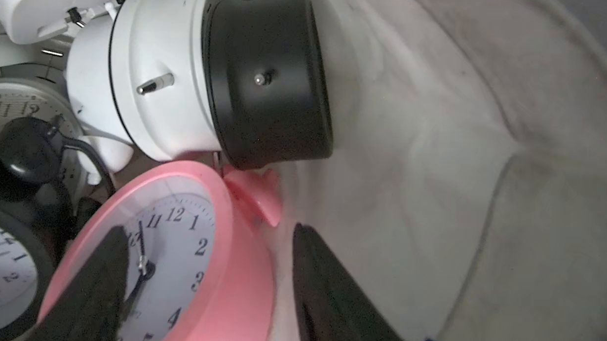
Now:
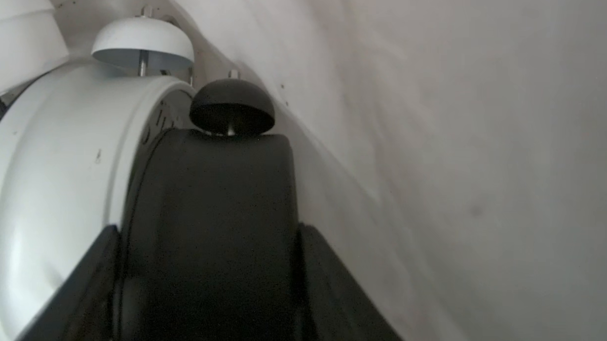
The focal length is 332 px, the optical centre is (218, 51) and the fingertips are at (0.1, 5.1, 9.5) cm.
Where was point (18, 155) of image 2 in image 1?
[138, 12]
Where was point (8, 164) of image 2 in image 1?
[133, 16]
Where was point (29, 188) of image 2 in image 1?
[146, 28]
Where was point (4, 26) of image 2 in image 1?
out of view
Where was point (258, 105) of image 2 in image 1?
out of view
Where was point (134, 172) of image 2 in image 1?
[206, 14]
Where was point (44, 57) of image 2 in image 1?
out of view
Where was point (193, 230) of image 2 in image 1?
[248, 28]
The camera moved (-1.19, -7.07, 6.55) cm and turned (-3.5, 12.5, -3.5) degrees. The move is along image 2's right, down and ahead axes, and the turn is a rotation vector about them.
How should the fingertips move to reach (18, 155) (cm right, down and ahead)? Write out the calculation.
Match in image 1: (138, 12)
Lens distortion: small
With the camera's turn undone = (138, 12) rotated by (3.5, -12.5, 3.5) degrees = (58, -20)
Parallax in y = -20 - 155 = -175 px
Pixels from centre = -20 - 51 = -71 px
Depth = (focal length * move down - pixels from centre * move ahead) / parallax = (332 * (-7.07) - (-71) * 6.55) / (-175) = (-2347.24 - (-465.05)) / (-175) = -1882.19 / (-175) = 10.8 cm
Right of the camera ≈ -6.5 cm
Down from the camera ≈ 3.1 cm
Offset = (right, down, depth) - fingertips = (-6.5, 3.1, 10.8) - (0.1, 5.1, 9.5) = (-6.6, -2.0, 1.3) cm
Would the fingertips close on that exact spot? no
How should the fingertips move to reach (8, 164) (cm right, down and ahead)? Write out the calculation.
Match in image 1: (133, 16)
Lens distortion: small
With the camera's turn undone = (133, 16) rotated by (3.5, -12.5, 3.5) degrees = (52, -17)
Parallax in y = -17 - 164 = -181 px
Pixels from centre = -17 - 51 = -68 px
Depth = (focal length * move down - pixels from centre * move ahead) / parallax = (332 * (-7.07) - (-68) * 6.55) / (-181) = (-2347.24 - (-445.4)) / (-181) = -1901.84 / (-181) = 10.5 cm
Right of the camera ≈ -6.7 cm
Down from the camera ≈ 3.3 cm
Offset = (right, down, depth) - fingertips = (-6.7, 3.3, 10.5) - (0.1, 5.1, 9.5) = (-6.8, -1.8, 1.0) cm
Would the fingertips close on that exact spot? no
